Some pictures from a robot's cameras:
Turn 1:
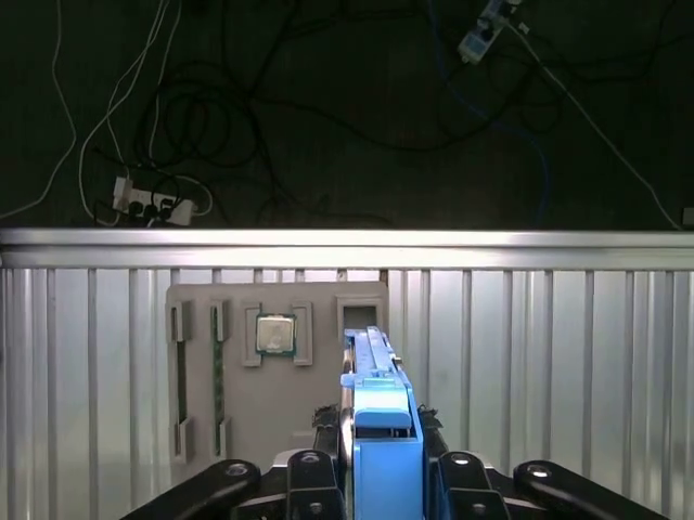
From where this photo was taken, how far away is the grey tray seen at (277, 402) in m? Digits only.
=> 0.402
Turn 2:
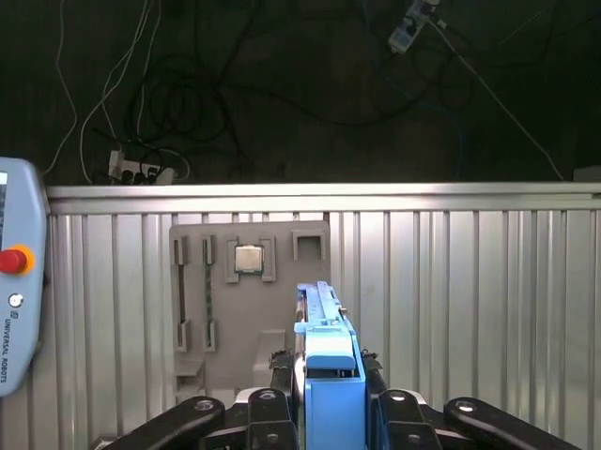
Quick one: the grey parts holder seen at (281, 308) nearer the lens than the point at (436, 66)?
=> yes
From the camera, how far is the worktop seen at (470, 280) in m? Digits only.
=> 0.491
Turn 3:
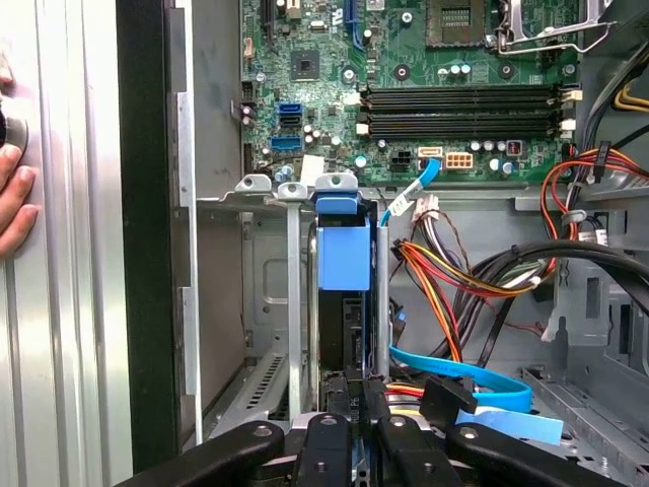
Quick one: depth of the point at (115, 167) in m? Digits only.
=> 0.333
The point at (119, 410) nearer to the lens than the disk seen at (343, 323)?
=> no
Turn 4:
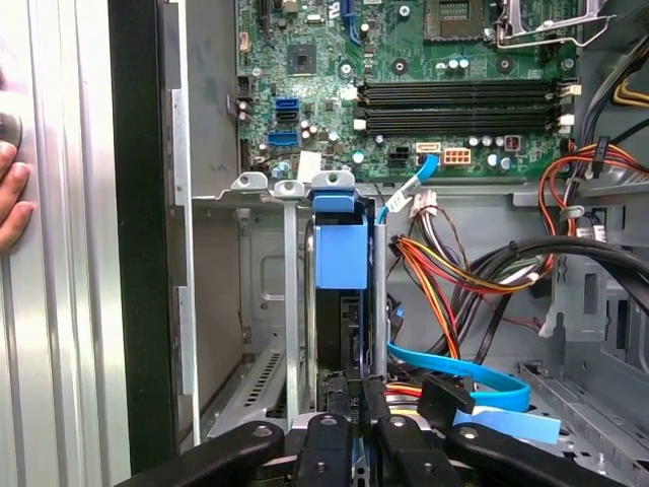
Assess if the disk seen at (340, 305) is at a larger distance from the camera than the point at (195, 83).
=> no
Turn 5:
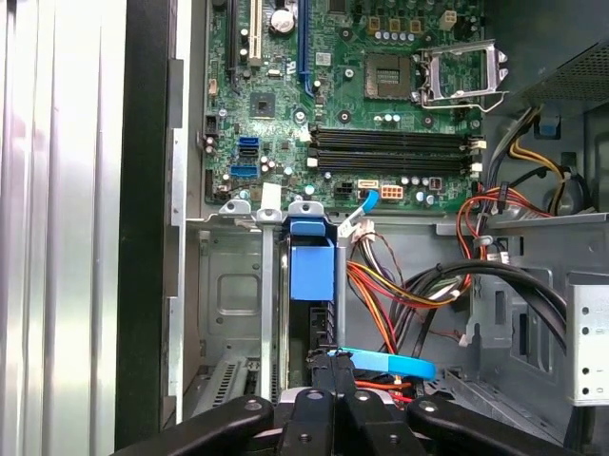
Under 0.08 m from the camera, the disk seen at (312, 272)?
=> no
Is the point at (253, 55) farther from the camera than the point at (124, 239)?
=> yes
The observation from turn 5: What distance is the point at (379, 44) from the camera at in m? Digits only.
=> 0.333
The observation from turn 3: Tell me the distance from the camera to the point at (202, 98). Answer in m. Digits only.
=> 0.231
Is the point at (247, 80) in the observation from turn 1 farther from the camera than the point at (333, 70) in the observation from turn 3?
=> yes
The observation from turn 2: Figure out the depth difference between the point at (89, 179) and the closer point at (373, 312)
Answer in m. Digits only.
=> 0.820
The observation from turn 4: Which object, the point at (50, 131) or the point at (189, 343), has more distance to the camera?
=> point at (50, 131)
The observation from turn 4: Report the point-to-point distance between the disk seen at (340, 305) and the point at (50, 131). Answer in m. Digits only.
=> 0.309
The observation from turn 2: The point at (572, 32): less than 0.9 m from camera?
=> no
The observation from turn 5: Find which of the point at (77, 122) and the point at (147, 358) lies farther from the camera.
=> point at (77, 122)
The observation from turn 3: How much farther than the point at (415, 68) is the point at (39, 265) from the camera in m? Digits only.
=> 0.046
